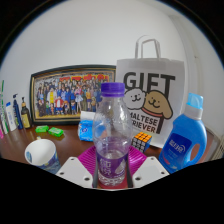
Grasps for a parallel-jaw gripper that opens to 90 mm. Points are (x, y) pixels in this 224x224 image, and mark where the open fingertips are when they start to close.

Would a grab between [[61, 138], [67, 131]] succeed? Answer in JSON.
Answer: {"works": false, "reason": "misses"}

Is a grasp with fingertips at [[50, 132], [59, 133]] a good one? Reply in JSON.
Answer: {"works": false, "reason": "too_narrow"}

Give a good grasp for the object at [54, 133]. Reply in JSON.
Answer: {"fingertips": [[57, 139], [64, 130]]}

